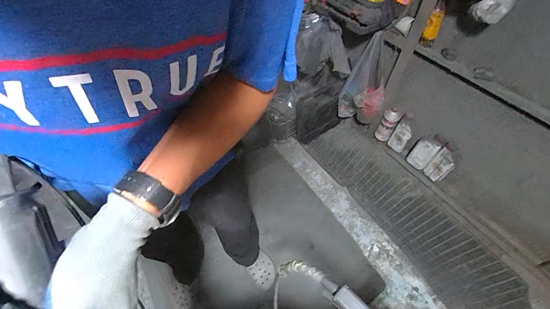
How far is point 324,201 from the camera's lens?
1.298m

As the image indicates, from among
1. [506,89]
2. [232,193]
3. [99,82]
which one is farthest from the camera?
[506,89]

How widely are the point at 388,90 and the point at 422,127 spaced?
0.234 m

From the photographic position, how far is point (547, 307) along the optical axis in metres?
0.980

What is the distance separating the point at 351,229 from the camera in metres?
1.206

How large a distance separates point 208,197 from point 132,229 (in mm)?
323

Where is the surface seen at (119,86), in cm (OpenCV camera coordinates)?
(-11.8, -5.1, 19.8)

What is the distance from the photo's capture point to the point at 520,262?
1087 millimetres

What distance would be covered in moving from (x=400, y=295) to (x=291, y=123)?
36.52 inches

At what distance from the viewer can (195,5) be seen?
0.573 ft

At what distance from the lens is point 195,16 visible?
18.1 centimetres

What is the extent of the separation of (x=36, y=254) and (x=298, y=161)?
1245 millimetres

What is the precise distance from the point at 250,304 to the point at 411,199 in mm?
941

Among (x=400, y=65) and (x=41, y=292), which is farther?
(x=400, y=65)

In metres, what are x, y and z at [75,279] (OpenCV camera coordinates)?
(-0.152, 0.096, 0.198)

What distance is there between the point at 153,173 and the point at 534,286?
145.1cm

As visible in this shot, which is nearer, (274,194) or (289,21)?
(289,21)

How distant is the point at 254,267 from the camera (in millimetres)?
1061

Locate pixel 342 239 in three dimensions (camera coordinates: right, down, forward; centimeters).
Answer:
(30.5, 38.4, 117.2)

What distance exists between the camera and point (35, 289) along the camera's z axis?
0.647ft

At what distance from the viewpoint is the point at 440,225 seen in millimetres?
1252

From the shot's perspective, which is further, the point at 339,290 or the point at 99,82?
the point at 339,290

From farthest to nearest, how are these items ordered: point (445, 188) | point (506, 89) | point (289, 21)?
1. point (445, 188)
2. point (506, 89)
3. point (289, 21)
